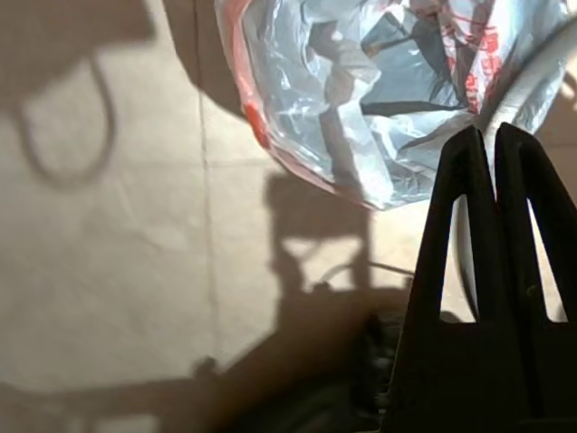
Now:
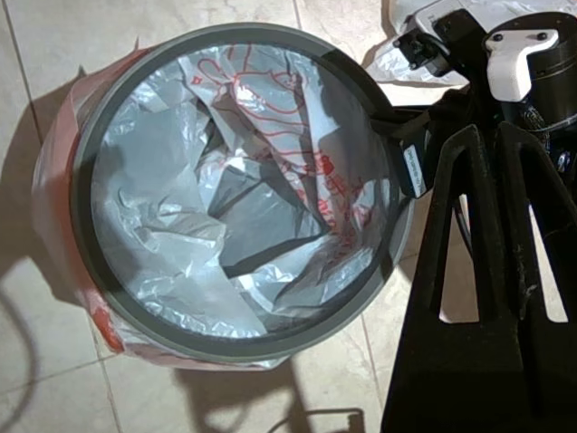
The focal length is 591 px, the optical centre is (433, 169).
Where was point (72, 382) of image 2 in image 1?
[176, 177]
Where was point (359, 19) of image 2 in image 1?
out of view
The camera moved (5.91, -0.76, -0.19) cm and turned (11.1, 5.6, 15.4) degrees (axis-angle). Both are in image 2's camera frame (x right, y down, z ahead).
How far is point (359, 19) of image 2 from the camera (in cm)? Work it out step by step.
Match in image 1: out of view, so can't triangulate
Estimated depth: about 79.9 cm
